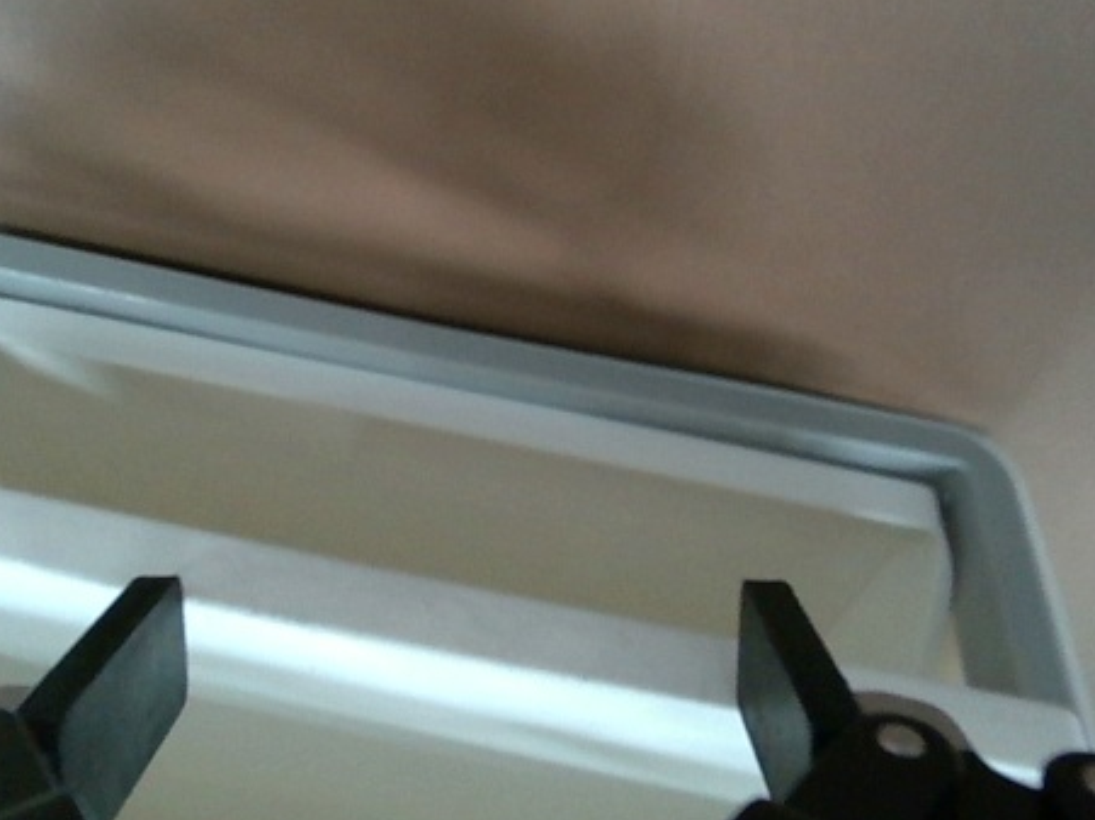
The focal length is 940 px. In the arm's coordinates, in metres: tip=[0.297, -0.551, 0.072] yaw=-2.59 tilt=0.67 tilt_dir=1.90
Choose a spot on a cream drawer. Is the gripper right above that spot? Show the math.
Cream drawer: at (413, 486)
Where the gripper would land: (460, 632)
Error right in the picture ≈ -0.025 m
Error up in the picture ≈ -0.034 m, ignoring height (the point only appears above the landing spot because of the viewpoint)
Picture right, in the arm's axes = (cos(yaw), sin(yaw)) = (cos(-2.59), sin(-2.59)) = (-0.852, -0.524)
Picture up, in the arm's axes = (-sin(yaw), cos(yaw)) = (0.524, -0.852)
Move = error right · picture right + error up · picture up = -0.025 · (-0.852, -0.524) + (-0.034) · (0.524, -0.852) = (0.003, 0.042) m
Goal = tip + move = (0.297, -0.551) + (0.003, 0.042) = (0.300, -0.509) m
Length of the move = √(0.003² + 0.042²) = 0.042 m
Lined up (within 0.02 m)? 0.042 ≥ 0.02, so no
